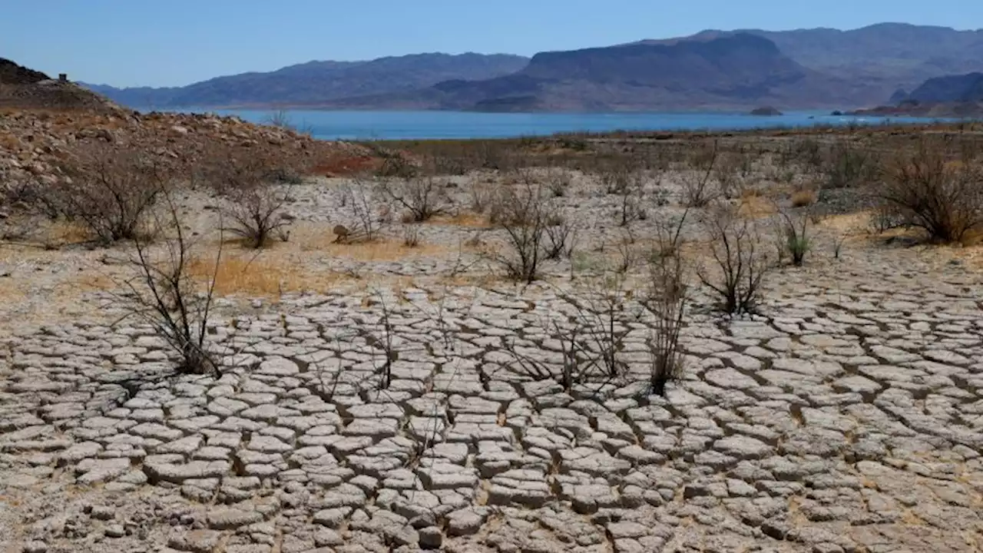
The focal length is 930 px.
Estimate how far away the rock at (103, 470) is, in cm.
446.9
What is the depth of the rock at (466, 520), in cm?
402.0
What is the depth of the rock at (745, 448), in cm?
478.1
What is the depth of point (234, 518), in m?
4.027
